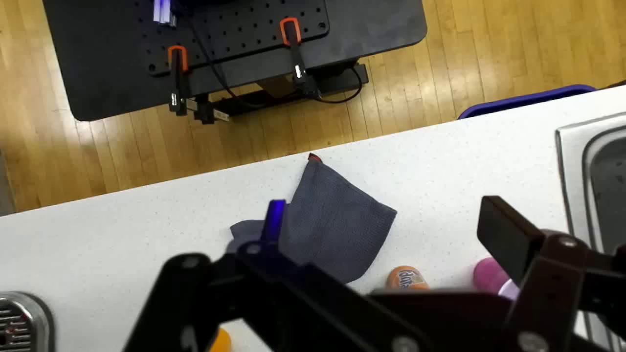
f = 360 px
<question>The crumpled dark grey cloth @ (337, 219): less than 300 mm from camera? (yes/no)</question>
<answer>No</answer>
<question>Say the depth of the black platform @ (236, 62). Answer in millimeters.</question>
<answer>553 mm from the camera.</answer>
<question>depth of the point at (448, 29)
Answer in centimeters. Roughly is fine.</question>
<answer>Its depth is about 146 cm.</answer>
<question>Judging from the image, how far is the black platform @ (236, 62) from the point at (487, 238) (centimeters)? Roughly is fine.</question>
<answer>Looks like 49 cm.</answer>
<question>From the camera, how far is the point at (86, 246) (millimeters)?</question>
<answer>Its depth is about 601 mm.</answer>
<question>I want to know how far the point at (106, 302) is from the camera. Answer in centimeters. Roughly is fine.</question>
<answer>Maybe 61 cm.</answer>
